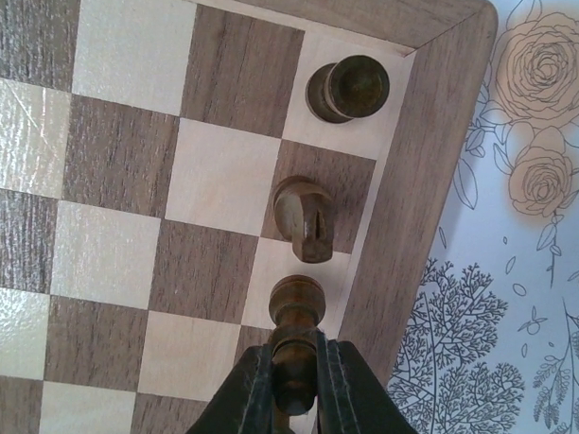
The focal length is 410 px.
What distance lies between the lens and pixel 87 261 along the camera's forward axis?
0.407 feet

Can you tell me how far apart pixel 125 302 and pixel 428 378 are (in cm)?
12.7

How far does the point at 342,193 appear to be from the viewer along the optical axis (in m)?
0.126

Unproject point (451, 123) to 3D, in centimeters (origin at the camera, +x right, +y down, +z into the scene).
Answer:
(4.9, -2.8, 12.3)

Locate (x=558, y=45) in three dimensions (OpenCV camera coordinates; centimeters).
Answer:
(9.7, -6.2, 14.5)

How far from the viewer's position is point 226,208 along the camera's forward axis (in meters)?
0.124

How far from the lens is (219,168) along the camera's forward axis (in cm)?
12.1

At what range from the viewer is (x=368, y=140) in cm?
12.2

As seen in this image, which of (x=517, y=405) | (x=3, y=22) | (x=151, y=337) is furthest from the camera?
(x=517, y=405)

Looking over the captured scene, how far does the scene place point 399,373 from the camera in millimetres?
170

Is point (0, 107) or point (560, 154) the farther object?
point (560, 154)

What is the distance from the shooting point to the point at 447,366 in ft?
0.561

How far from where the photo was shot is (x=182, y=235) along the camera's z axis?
125 millimetres

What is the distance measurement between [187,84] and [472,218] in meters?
0.115

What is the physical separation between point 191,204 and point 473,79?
0.303ft

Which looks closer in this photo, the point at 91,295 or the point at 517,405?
the point at 91,295

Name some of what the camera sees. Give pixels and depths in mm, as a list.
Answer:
- dark knight [305, 218]: 90 mm
- dark rook [348, 88]: 89 mm

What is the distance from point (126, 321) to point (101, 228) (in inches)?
1.24
